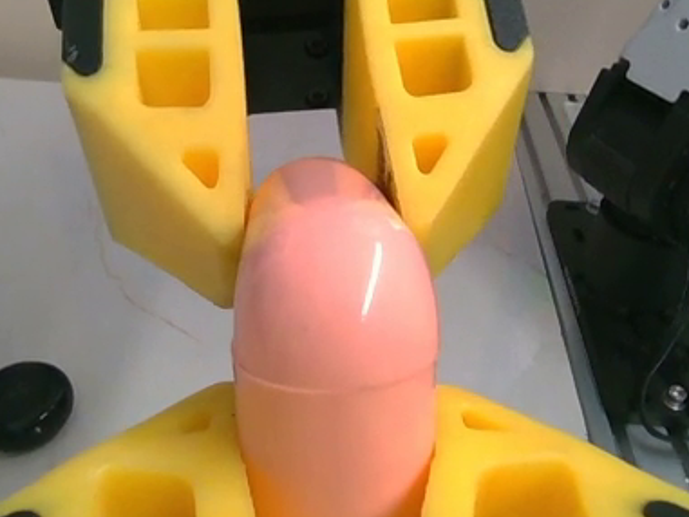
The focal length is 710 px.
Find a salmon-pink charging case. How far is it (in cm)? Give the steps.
Pixel: (335, 311)
Opposite edges: (235, 379), (433, 379)
Size in pixels = 433 − 235 = 198 px
True size ≈ 1.9 cm
Depth = focal length × true size ÷ size in pixels = 710 × 1.9 ÷ 198 = 6.8 cm
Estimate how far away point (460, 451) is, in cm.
7.2
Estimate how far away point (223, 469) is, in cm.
6.9
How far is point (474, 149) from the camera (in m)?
0.098
